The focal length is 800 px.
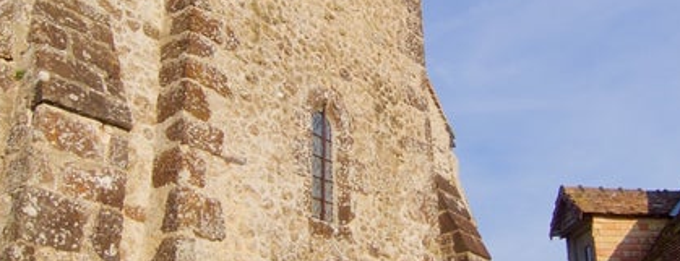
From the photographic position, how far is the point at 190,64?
691 cm

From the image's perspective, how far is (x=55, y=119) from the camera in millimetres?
5770

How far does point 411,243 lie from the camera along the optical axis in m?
8.98

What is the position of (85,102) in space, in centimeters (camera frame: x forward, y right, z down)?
(596, -184, -20)

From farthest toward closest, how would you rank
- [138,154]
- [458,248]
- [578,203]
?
1. [578,203]
2. [458,248]
3. [138,154]

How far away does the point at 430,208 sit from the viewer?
9530 mm

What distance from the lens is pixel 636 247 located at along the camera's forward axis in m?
11.2

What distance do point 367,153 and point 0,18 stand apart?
4.07 meters

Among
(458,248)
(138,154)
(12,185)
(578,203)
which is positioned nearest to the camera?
(12,185)

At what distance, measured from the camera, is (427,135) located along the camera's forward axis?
10047 mm

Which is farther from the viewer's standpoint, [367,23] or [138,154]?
[367,23]

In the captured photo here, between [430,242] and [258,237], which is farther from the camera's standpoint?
[430,242]

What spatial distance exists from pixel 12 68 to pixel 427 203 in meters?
5.07

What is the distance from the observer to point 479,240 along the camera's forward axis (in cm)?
974

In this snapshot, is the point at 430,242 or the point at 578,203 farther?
the point at 578,203

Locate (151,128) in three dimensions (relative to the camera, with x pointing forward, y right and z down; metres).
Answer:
(6.80, -1.56, -0.01)

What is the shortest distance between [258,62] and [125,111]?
1797mm

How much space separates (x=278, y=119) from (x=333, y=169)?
936 millimetres

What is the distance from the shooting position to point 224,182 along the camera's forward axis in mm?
6878

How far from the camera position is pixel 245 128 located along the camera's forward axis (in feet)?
23.9

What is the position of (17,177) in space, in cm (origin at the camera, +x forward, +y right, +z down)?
(557, -218, 32)

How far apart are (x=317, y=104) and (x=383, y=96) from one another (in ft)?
4.50

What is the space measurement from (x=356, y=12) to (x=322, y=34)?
917 mm
